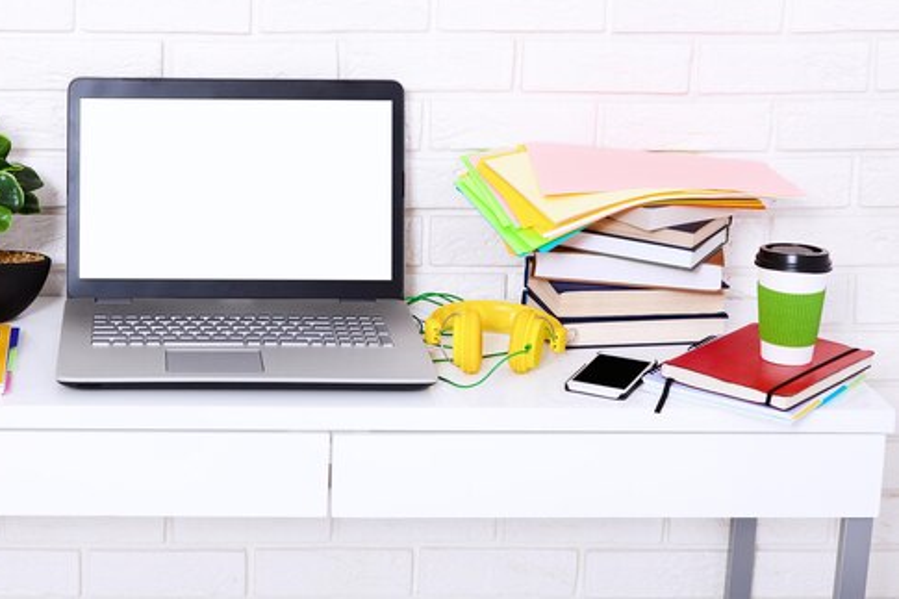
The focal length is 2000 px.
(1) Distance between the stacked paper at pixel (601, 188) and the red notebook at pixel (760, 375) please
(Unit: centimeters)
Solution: 29.4 centimeters
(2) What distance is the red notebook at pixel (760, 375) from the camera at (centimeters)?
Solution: 216.4 centimeters
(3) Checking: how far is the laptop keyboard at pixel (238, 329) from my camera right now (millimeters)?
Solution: 2275 millimeters
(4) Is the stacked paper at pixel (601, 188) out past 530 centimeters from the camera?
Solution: nope
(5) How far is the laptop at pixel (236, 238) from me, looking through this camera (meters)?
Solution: 2.404 meters
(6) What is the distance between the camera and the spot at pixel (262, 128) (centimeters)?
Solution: 241.1 centimeters
